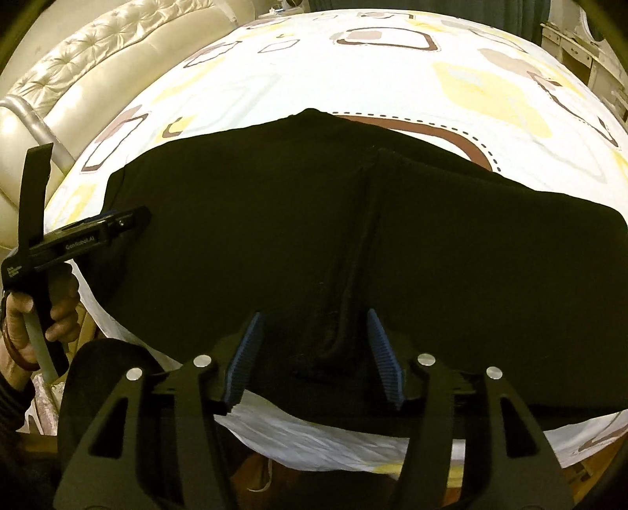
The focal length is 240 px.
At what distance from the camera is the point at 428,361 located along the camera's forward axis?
73 millimetres

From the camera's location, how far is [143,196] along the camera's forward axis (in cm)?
21.6

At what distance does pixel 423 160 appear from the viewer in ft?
0.540

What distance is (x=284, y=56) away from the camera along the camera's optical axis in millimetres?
403

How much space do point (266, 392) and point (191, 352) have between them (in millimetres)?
58

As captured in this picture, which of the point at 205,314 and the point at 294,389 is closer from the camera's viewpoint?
the point at 294,389

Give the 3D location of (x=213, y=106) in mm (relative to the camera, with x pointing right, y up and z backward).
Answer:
(-175, 253, -334)

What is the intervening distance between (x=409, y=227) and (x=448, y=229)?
0.085 feet

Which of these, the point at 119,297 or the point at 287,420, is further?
the point at 119,297

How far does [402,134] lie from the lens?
0.180m

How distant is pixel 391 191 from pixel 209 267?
136mm

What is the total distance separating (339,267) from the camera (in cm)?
14.1

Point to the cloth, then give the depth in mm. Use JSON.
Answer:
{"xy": [353, 274], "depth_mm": 135}

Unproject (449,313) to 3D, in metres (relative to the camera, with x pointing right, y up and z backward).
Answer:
(0.075, -0.033, -0.117)

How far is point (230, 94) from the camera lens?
344 mm

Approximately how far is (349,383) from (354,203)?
0.365 feet

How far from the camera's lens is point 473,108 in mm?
219

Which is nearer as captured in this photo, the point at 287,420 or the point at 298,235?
the point at 287,420
